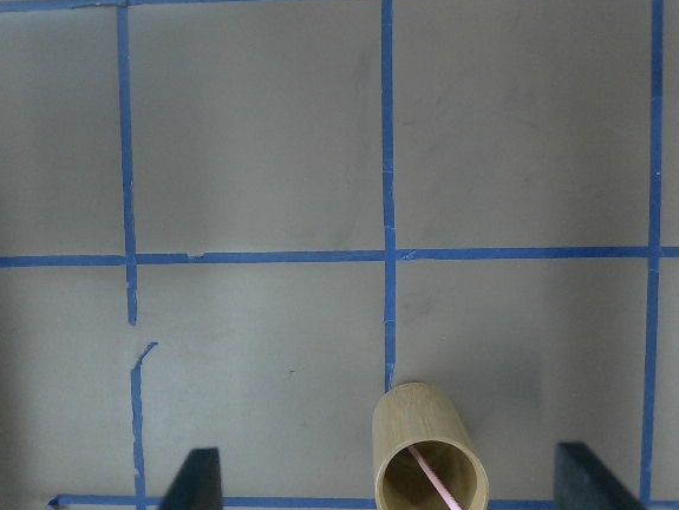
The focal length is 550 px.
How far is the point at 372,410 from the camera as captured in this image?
1.693ft

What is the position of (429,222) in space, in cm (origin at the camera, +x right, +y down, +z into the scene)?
(8.2, -3.0, 50.0)

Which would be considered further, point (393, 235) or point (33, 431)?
point (33, 431)

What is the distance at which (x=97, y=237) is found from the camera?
20.55 inches

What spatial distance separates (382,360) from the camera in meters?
0.51

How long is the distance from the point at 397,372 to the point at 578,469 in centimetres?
38.6

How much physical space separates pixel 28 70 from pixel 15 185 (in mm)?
109

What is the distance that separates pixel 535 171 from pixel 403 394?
23.1cm

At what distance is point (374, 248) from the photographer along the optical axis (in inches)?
19.88

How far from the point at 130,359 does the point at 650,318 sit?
1.590ft

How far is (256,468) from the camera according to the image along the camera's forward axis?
528mm

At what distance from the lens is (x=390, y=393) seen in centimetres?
50.2

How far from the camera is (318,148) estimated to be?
502mm

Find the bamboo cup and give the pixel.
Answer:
[428, 477]

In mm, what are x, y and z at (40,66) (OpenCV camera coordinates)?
(-278, -176, 513)

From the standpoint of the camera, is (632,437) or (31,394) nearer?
(632,437)

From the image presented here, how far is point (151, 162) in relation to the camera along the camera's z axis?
51.3cm
